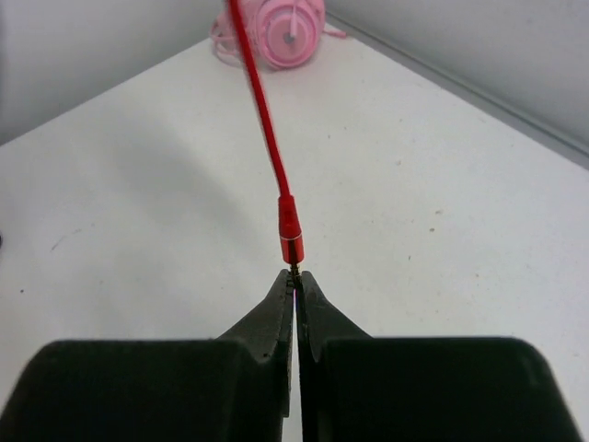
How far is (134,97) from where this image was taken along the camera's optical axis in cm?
61.9

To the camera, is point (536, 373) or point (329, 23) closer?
point (536, 373)

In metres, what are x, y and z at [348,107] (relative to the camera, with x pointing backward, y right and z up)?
(-0.551, 0.075, 0.177)

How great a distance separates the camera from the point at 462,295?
0.38 meters

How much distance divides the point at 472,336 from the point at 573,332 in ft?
0.32

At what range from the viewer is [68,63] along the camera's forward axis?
0.66 meters

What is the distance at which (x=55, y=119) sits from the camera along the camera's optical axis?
2.005ft

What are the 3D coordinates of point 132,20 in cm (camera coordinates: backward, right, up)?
(-67.4, -31.3, 38.2)

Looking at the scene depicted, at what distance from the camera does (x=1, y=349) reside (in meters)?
0.40

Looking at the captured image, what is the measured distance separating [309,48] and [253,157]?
0.21 m

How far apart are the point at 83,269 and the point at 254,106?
338 mm

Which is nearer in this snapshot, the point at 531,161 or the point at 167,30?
the point at 531,161

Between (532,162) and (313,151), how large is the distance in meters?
0.29

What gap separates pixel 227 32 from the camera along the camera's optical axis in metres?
0.64

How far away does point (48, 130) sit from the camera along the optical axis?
0.60 meters

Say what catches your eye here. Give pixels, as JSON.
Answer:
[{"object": "plug", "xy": [290, 231]}]

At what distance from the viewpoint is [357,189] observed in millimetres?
468

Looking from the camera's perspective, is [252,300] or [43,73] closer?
[252,300]
